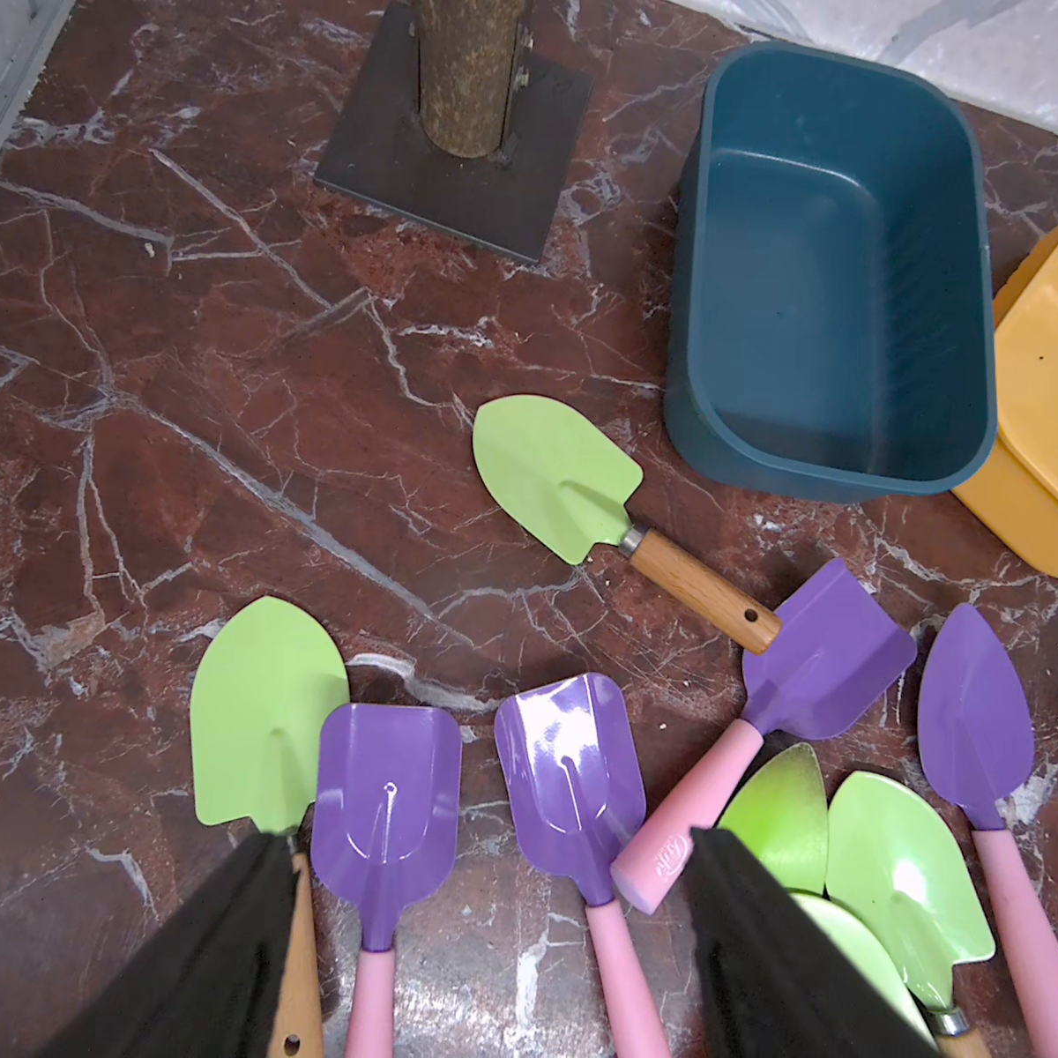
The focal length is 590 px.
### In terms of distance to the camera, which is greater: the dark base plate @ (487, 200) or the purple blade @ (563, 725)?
The dark base plate

